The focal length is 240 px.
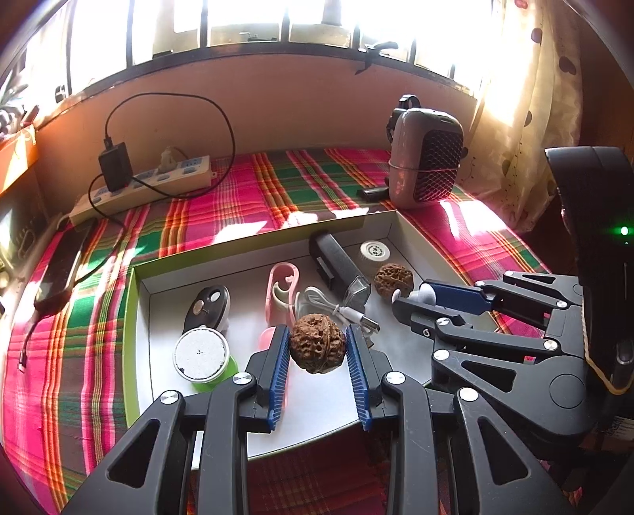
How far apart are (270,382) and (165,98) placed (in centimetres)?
45.0

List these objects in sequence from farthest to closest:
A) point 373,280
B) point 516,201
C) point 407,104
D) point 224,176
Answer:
1. point 516,201
2. point 224,176
3. point 407,104
4. point 373,280

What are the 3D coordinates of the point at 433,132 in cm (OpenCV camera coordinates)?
(13.1, -15.3, 22.0)

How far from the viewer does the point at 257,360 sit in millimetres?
91

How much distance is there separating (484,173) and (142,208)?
798mm

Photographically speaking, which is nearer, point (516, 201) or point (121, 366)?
point (121, 366)

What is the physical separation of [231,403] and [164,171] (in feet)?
1.186

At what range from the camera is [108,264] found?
19.6cm

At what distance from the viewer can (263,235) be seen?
0.184 metres

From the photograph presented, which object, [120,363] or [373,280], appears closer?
[120,363]

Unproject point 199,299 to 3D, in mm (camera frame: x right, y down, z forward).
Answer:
(-85, 22, 162)

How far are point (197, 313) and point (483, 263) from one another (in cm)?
29.3

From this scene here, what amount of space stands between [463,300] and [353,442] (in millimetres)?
114

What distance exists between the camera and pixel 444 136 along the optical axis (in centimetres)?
22.8

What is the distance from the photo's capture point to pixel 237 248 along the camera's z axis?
18.3 cm

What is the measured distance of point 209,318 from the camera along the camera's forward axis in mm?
145

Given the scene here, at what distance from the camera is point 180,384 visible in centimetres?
12.9

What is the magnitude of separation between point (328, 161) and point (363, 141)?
0.438ft

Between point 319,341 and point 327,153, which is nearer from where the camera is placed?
point 319,341

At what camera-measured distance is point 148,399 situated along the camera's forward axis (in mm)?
111

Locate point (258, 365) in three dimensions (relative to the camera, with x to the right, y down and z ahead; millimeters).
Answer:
(-22, 37, 88)

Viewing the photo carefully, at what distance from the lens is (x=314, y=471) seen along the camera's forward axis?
10.3 centimetres

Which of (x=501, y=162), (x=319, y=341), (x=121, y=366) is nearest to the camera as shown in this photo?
(x=319, y=341)
